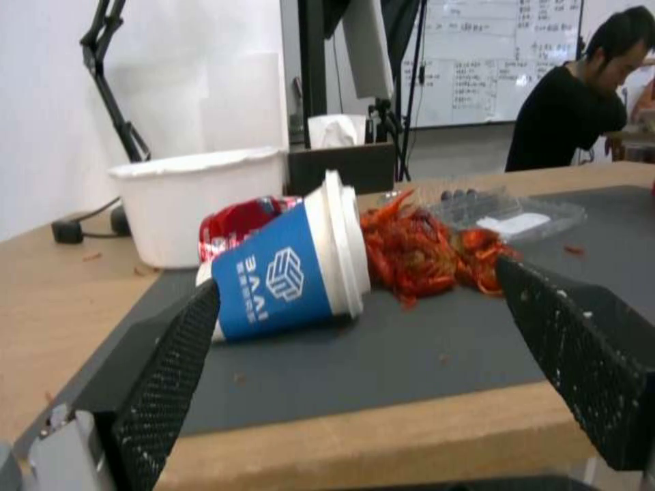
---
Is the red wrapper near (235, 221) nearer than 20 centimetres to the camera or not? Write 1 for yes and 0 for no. 0
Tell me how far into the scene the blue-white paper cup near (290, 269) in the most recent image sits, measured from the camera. Approx. 22.4 centimetres
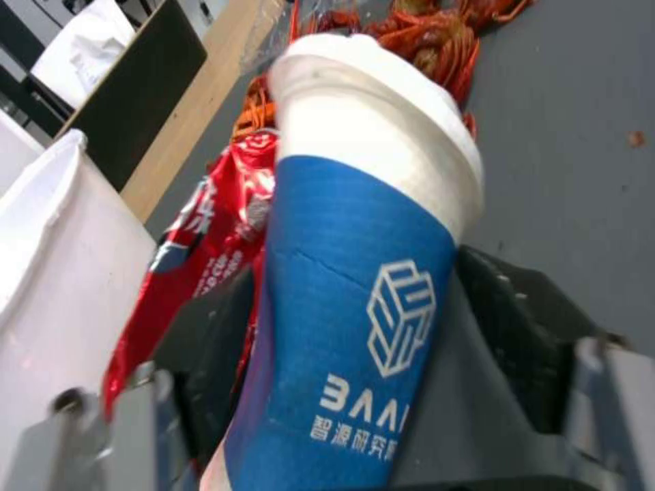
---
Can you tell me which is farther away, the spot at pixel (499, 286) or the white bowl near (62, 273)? The white bowl near (62, 273)
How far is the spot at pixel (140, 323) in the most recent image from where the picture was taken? Approx. 13.8 centimetres
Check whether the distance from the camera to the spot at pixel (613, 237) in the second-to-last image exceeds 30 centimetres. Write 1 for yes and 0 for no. 1
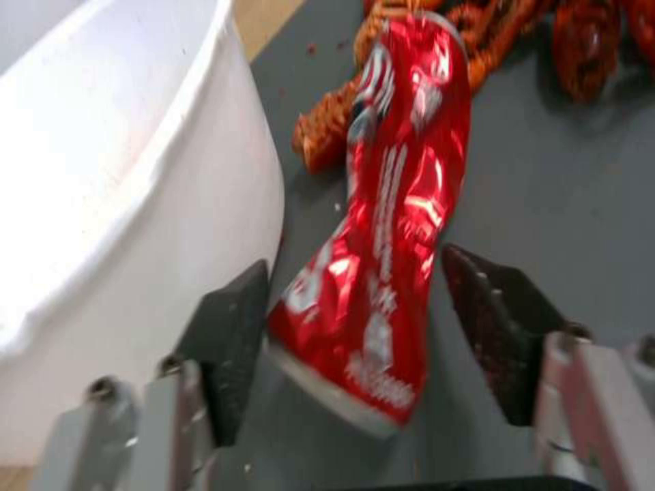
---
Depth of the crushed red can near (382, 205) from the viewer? Approx. 11.6 centimetres
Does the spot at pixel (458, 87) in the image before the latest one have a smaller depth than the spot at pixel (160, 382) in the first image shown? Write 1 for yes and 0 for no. 0
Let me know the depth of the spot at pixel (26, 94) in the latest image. Approx. 22.1 centimetres
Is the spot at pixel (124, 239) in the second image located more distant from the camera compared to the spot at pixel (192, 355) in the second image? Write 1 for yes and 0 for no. 1
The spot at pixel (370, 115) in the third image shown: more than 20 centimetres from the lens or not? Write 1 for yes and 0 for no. 0
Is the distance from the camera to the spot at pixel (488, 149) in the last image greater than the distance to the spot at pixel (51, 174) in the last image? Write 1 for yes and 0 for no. 0
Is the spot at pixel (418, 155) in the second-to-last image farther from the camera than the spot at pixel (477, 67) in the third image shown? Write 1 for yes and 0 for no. 0
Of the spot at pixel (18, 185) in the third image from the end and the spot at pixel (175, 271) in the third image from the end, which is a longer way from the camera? The spot at pixel (18, 185) in the third image from the end
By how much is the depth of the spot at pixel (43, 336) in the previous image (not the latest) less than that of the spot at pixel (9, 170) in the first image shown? 55.8 centimetres
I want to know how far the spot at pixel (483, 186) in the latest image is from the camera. Approx. 16.1 centimetres
